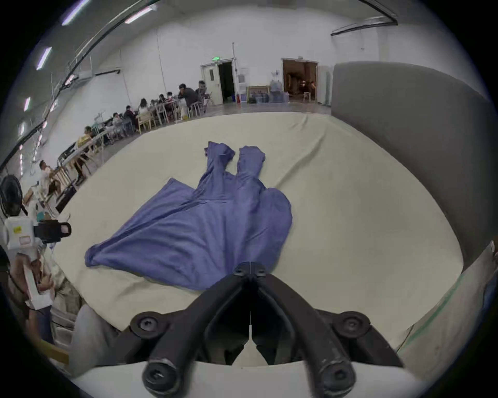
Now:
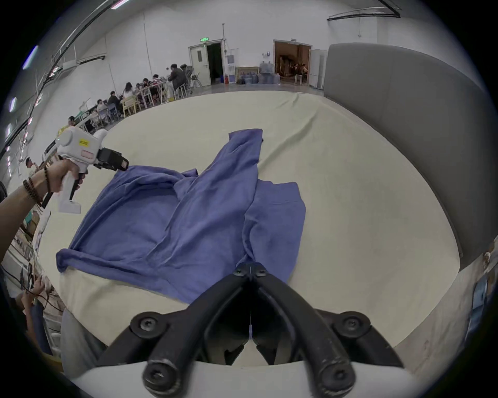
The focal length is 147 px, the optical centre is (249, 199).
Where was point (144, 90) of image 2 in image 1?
[158, 106]
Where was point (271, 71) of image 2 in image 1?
[280, 89]
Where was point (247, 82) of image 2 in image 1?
[258, 101]
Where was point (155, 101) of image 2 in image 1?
[169, 118]
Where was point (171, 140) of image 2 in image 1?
[195, 159]
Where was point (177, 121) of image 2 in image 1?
[198, 141]
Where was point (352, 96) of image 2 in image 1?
[357, 114]
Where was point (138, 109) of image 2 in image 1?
[153, 125]
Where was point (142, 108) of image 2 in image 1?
[156, 124]
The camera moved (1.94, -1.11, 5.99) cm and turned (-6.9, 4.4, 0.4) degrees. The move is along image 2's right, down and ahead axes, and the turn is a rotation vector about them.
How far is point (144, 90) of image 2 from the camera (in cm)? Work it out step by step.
Same point in image 1: (158, 106)
Lens distortion: too large to triangulate
Depth by eye: about 318.3 cm
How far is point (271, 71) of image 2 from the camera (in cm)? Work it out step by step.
Same point in image 1: (280, 89)
Lens distortion: too large to triangulate
Depth by eye: about 450.7 cm
